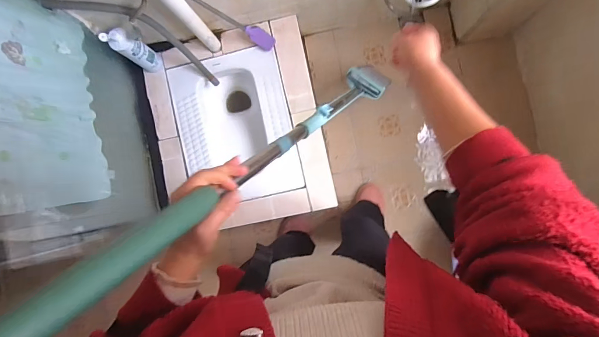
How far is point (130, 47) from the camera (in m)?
1.13
